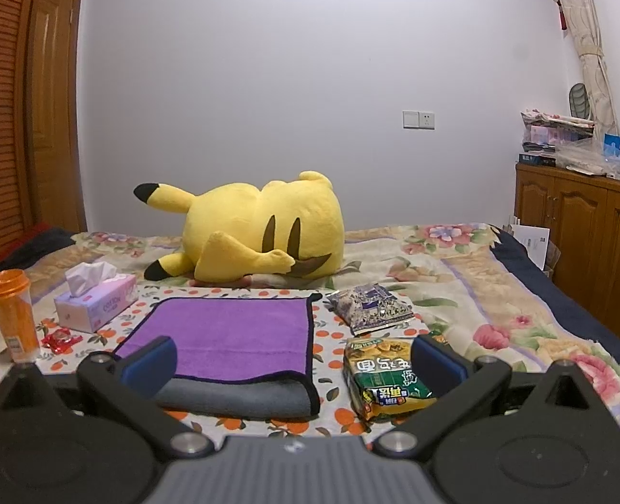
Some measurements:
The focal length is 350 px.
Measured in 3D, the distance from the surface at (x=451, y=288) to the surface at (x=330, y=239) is 0.291 meters.
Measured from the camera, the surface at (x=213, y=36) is 1.619 meters away.
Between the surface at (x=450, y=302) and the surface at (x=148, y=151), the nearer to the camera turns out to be the surface at (x=450, y=302).
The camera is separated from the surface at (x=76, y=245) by 0.969 meters.
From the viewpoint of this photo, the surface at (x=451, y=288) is 0.731 meters away.
